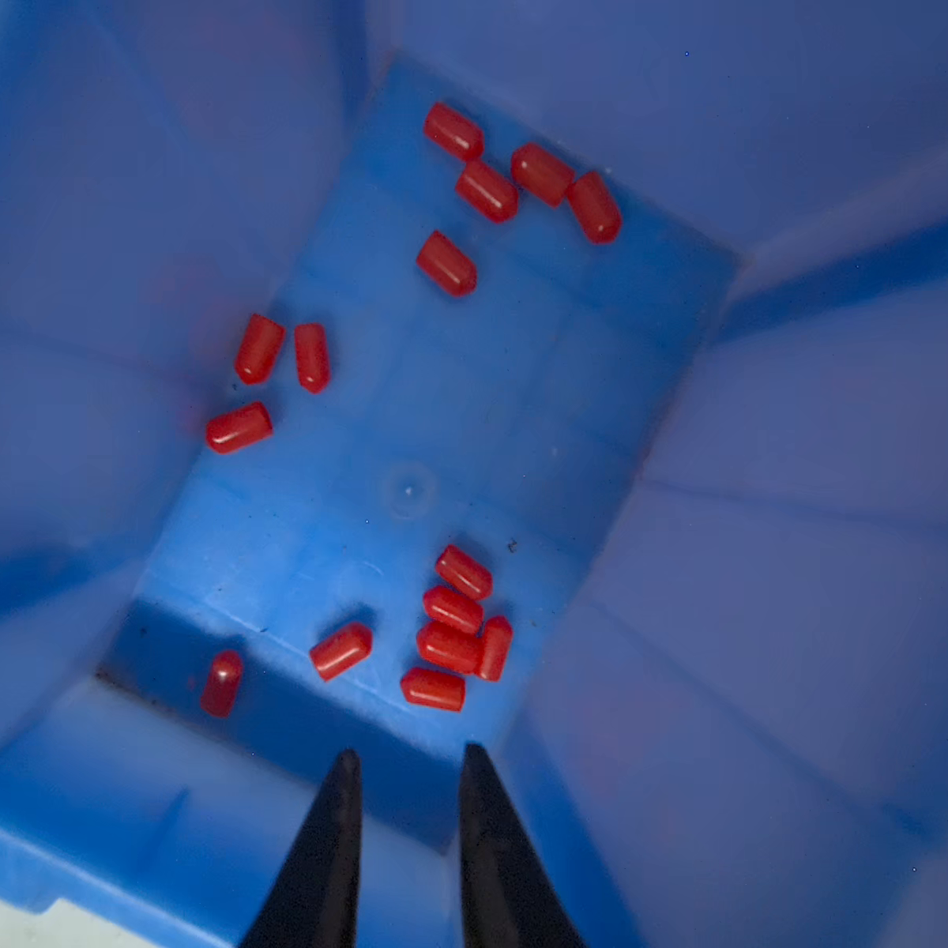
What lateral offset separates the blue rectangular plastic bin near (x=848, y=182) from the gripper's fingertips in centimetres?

9.6 cm to the right, approximately.

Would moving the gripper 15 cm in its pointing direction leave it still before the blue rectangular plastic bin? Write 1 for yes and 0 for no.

0

